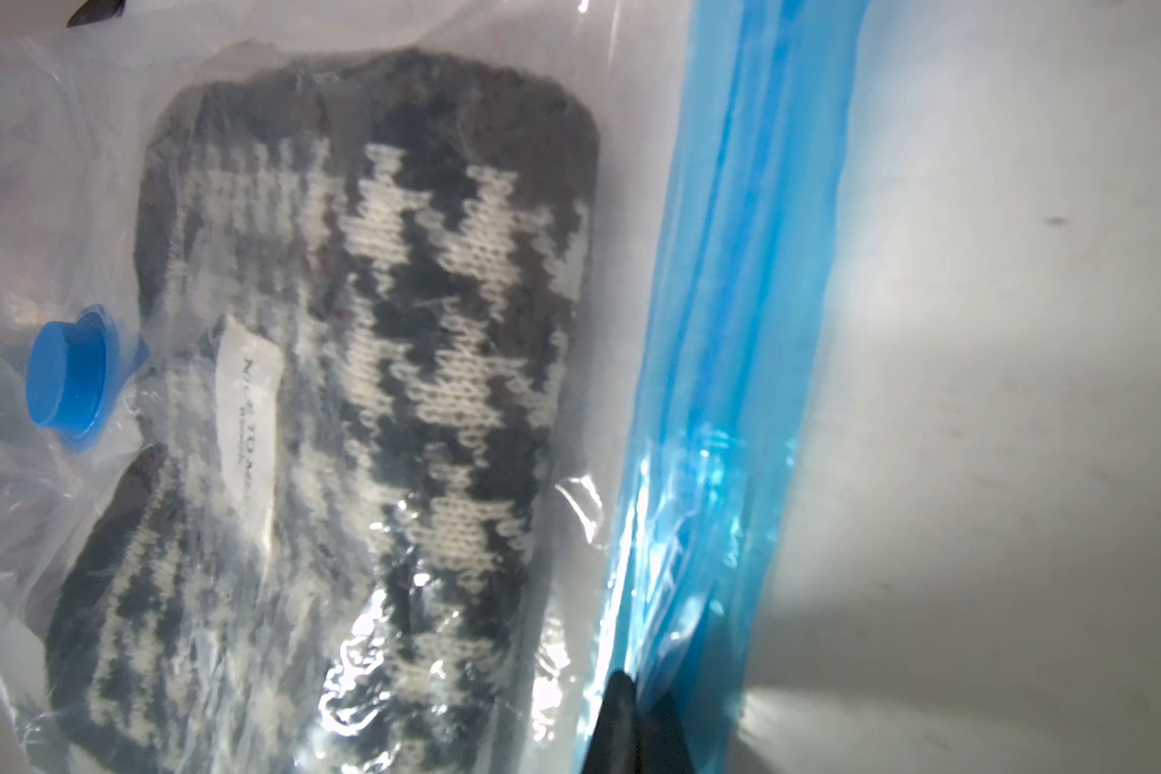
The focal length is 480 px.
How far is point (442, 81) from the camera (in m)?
0.086
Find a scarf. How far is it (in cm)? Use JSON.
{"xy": [420, 353], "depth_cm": 8.6}
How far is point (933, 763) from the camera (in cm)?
6.9
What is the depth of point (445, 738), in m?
0.101
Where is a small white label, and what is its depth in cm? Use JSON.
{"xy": [250, 413], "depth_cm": 11.2}
